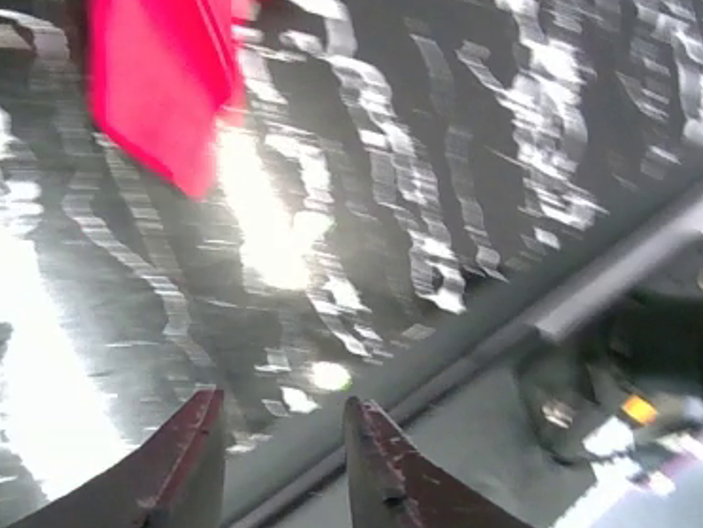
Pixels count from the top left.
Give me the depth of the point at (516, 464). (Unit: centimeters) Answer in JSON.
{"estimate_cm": 43.5}
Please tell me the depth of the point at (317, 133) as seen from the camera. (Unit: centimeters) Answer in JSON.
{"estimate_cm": 35.9}
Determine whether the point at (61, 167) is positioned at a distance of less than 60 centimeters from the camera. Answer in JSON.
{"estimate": true}
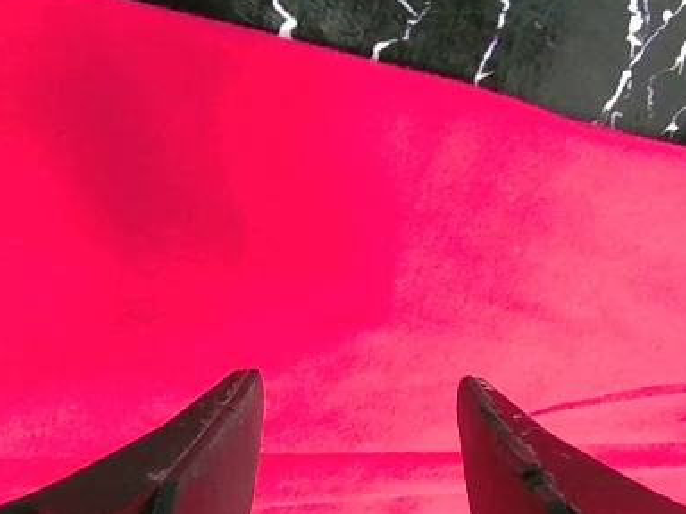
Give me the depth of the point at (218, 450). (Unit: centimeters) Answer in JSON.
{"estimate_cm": 10.4}
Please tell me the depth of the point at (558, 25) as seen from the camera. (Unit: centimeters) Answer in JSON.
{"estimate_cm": 17.4}
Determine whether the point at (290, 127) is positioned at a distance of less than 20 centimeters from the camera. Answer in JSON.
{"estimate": true}
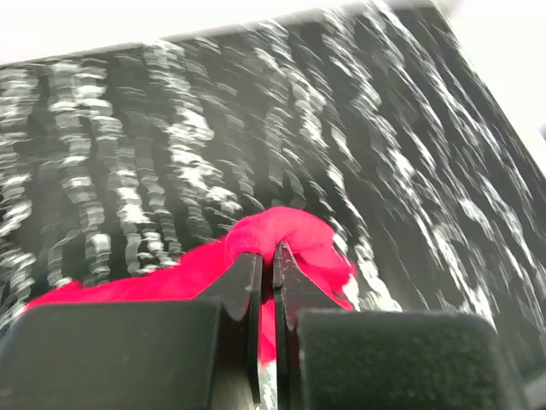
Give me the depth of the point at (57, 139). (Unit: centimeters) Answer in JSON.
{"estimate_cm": 51.1}
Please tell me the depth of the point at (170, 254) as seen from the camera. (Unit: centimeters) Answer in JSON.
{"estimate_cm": 47.6}
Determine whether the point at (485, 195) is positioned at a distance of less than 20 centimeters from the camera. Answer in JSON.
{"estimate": false}
